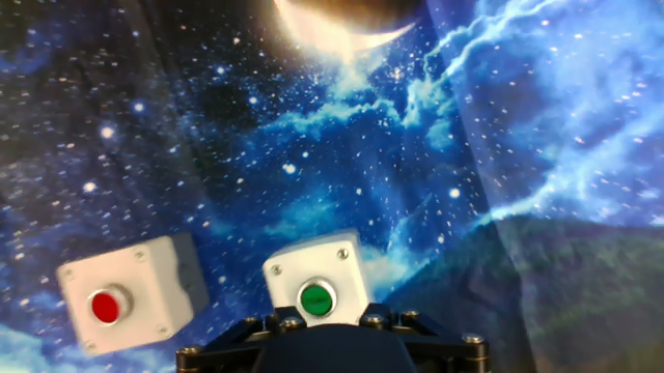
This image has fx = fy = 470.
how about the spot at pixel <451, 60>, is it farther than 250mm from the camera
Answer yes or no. yes
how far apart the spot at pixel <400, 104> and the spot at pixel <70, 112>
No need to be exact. Between the spot at pixel <400, 104> and the spot at pixel <70, 112>, the distance is 300mm.
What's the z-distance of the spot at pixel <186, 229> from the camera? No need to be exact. The photo places the spot at pixel <186, 229> at a depth of 429mm.
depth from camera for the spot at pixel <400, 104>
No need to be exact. The camera is separated from the spot at pixel <400, 104> by 402mm.
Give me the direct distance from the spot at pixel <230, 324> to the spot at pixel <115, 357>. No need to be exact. A string stretched from the spot at pixel <230, 324> to the spot at pixel <115, 357> would measure 117mm.
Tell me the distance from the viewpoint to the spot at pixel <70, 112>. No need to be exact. The camera is separated from the spot at pixel <70, 112> by 429mm.
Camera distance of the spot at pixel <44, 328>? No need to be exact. The depth of the spot at pixel <44, 328> is 448mm.
